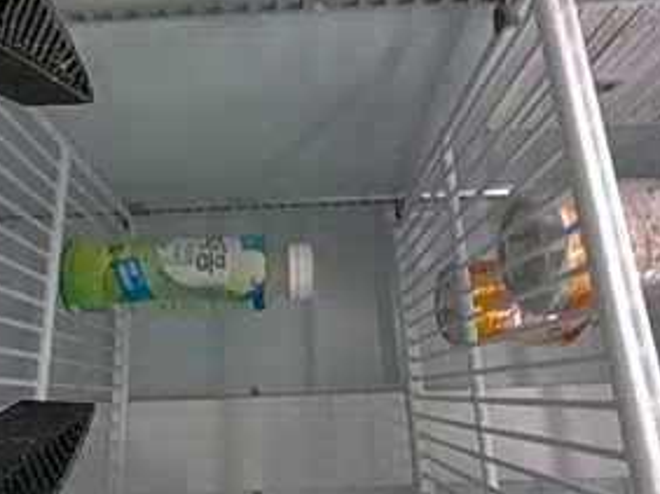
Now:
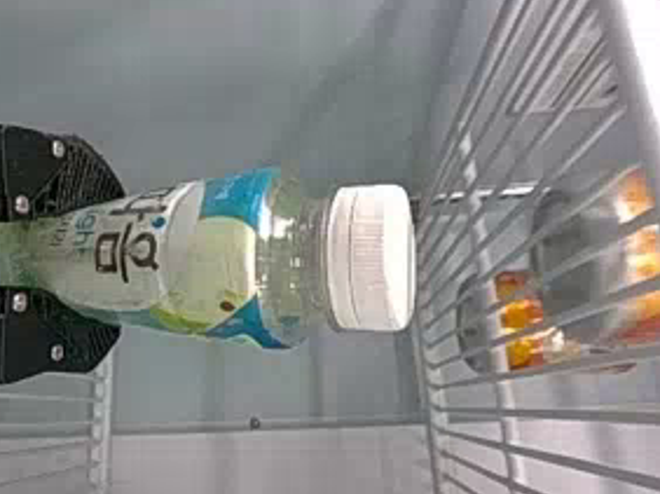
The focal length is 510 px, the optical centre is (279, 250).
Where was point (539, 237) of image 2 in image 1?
[505, 235]
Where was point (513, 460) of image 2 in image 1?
[480, 409]
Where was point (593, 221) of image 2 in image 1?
[545, 225]
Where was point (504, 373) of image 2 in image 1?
[474, 342]
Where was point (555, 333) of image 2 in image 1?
[515, 312]
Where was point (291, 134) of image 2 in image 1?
[301, 141]
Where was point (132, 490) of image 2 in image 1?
[147, 448]
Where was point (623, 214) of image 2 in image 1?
[565, 221]
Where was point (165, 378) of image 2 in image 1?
[175, 351]
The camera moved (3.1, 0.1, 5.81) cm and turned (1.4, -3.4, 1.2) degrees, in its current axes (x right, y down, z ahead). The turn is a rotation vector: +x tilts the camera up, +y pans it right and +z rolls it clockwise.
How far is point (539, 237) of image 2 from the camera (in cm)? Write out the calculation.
Same point in image 1: (505, 235)
Lens distortion: small
With the camera's turn undone = (505, 235) rotated by (-1.4, 3.4, -1.2) degrees = (542, 242)
Shift in y = 242 - 237 = 5 px, too small to triangulate
Depth ≈ 20.0 cm
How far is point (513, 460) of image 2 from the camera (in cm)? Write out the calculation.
Same point in image 1: (480, 409)
Lens distortion: small
With the camera's turn undone = (480, 409) rotated by (-1.4, 3.4, -1.2) degrees = (521, 422)
Shift in y = 422 - 460 = -38 px
Pixels from centre = 422 - 250 = 172 px
Depth = (focal length × move down - pixels from centre × move ahead) / shift = (510 × 0.1 - 172 × 5.81) / (-38) = (51 - 999.32) / (-38) = -948.32 / (-38) = 25.0 cm
